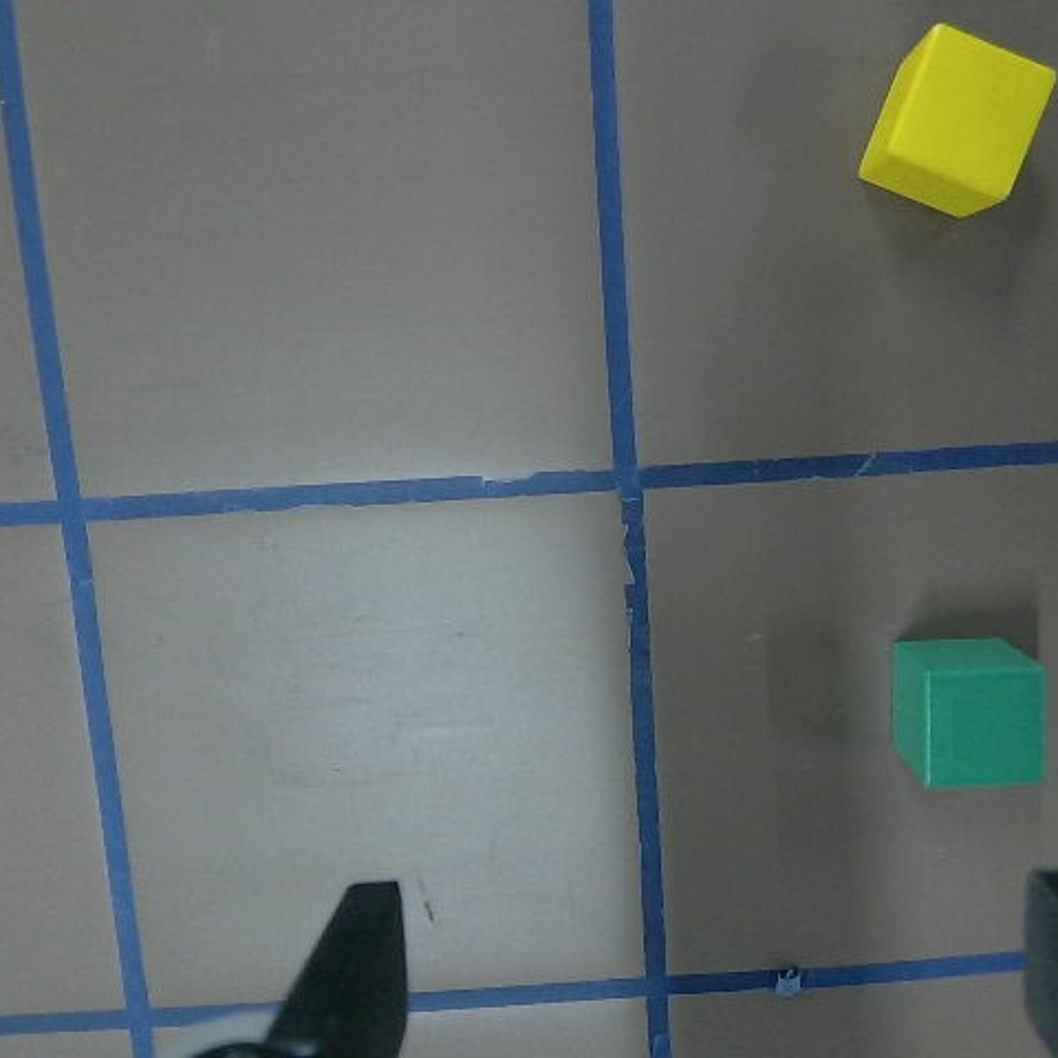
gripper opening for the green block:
62 mm
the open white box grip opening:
not in frame
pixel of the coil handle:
no coil handle visible
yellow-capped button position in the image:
no yellow-capped button in this image
